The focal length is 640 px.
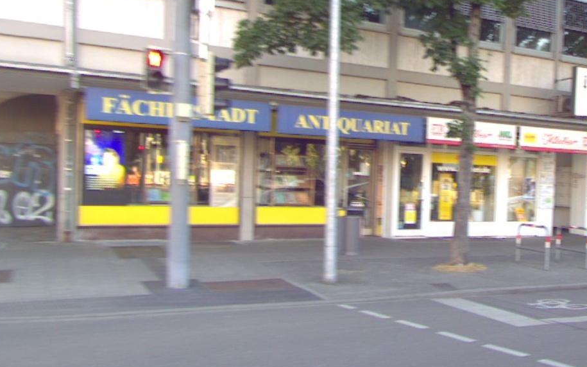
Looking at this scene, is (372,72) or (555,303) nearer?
(555,303)

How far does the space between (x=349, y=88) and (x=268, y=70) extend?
205 cm

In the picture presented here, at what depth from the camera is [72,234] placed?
43.3ft

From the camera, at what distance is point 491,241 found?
15.0m

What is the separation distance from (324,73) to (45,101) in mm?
7272

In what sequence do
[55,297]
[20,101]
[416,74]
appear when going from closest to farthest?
[55,297] → [416,74] → [20,101]

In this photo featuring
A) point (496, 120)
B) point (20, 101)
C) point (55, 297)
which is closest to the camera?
point (55, 297)

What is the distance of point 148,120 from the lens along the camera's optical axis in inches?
475

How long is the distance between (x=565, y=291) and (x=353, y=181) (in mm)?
8215

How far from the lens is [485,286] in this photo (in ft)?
31.3

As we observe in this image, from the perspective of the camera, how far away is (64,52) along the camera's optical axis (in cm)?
1314

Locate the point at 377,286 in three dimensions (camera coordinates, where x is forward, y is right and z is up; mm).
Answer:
(9485, 1280, -1490)

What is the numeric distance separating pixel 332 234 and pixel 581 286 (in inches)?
170

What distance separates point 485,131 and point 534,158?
13.1 feet

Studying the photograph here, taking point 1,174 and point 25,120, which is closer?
point 1,174

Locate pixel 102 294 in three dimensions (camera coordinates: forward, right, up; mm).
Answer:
(8565, -2405, -1370)

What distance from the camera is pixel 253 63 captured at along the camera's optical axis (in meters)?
14.4

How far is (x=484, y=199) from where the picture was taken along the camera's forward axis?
17344mm

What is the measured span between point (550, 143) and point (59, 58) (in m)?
11.3

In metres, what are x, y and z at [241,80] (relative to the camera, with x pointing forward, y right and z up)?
(14.36, -1.09, 2.17)

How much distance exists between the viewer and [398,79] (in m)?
15.6

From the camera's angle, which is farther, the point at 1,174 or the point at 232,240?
the point at 1,174

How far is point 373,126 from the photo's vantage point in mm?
13676
